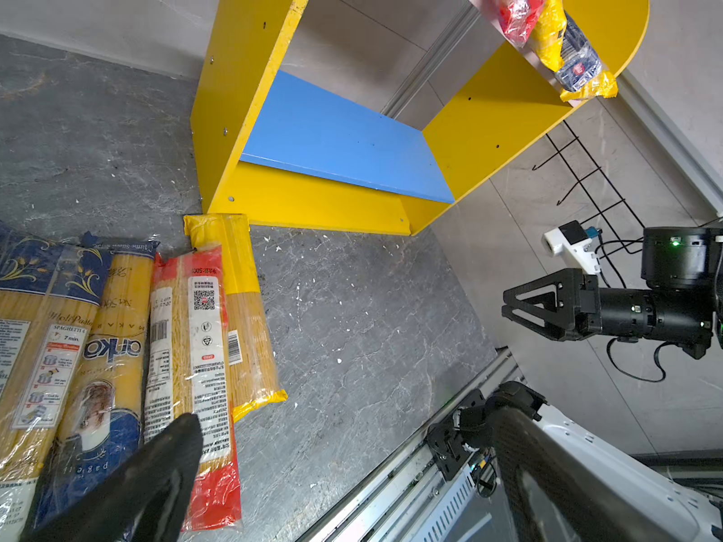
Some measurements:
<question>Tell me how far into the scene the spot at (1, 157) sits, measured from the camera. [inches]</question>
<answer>13.0</answer>
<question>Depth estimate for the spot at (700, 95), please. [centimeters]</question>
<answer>53.7</answer>
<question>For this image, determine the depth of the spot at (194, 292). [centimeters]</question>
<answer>35.8</answer>
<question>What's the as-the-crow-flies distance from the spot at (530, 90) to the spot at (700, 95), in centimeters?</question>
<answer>27.8</answer>
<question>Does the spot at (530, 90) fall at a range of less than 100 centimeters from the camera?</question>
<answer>Yes</answer>
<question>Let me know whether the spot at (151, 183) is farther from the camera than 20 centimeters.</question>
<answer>Yes</answer>
